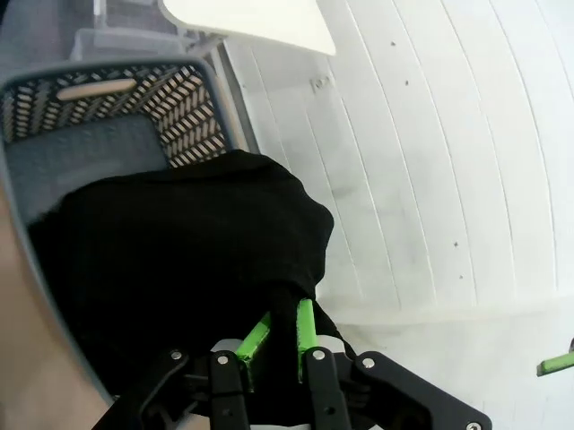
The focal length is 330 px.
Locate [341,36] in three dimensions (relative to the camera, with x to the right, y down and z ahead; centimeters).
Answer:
(25.3, -82.2, 130.0)

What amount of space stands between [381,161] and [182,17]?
1.134m

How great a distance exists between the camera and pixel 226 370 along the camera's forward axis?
0.310 feet

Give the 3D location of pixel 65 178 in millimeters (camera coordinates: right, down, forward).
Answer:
(-232, -41, 287)

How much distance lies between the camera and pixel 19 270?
238 mm

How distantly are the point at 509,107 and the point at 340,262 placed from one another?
3.707ft

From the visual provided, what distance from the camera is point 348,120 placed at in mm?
1426

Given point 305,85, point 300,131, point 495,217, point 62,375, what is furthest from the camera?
point 300,131

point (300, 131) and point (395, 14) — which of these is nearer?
point (395, 14)

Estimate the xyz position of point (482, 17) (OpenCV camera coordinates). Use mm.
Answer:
(782, -791, 934)

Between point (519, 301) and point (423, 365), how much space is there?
2.163ft

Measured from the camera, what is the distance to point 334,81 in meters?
1.398

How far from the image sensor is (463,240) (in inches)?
50.64

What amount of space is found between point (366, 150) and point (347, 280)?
709 millimetres

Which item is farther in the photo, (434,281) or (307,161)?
(307,161)

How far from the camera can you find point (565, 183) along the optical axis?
947 mm

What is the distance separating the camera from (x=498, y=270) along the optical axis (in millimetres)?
1219

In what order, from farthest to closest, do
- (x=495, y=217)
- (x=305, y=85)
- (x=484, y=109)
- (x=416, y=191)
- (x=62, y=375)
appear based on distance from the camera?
1. (x=305, y=85)
2. (x=416, y=191)
3. (x=495, y=217)
4. (x=484, y=109)
5. (x=62, y=375)

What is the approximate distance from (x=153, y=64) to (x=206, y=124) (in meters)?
0.089

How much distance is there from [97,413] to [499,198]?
1.432 m

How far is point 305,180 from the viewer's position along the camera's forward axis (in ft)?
5.476

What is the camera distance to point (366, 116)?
1.371 metres

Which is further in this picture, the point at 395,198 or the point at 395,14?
the point at 395,198
